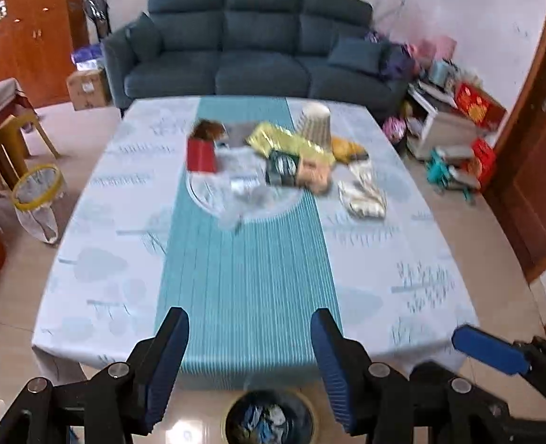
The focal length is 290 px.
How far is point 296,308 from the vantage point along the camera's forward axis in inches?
13.89

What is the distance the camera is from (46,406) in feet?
0.146

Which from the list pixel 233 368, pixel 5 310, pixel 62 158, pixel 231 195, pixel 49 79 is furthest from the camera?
pixel 49 79

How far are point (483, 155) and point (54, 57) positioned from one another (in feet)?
11.324

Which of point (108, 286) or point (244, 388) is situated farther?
point (244, 388)

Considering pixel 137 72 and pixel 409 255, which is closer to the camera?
pixel 409 255

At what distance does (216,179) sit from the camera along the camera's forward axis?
495mm

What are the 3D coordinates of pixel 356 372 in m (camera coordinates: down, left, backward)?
(0.042, -0.024, -0.072)

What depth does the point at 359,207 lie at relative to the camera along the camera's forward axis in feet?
1.460

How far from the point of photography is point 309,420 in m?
0.616

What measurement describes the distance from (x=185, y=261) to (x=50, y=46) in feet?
8.580

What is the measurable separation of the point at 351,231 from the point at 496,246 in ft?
5.451

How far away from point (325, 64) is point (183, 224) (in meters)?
1.828

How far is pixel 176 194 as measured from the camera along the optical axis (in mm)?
460

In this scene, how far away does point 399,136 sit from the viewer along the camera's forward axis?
171.6cm

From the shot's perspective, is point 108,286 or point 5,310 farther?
point 5,310

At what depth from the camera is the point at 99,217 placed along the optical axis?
0.409m

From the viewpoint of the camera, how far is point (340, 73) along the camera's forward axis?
66.74 inches

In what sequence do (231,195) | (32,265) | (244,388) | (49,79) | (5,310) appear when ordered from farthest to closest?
(49,79) > (32,265) > (5,310) > (231,195) > (244,388)

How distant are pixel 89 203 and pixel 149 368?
45.9cm

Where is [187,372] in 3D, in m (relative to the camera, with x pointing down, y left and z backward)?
(0.174, 0.097, -0.296)

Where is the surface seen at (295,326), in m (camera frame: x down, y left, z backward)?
(0.126, -0.028, -0.336)

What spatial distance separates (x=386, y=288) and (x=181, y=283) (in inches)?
11.12
